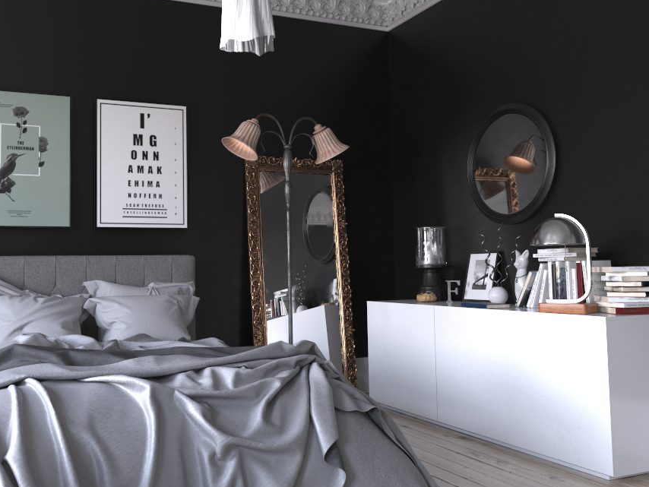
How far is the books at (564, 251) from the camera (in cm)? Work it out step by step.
Edge pixels: (537, 251), (597, 249)
True size: about 39.2 cm
Apparent size = sqrt((597 - 537)^2 + (251 - 249)^2) = 60 px
Focal length: about 670 px
Distance = focal length * true size / apparent size = 670 * 39.2 / 60 = 437.7 cm
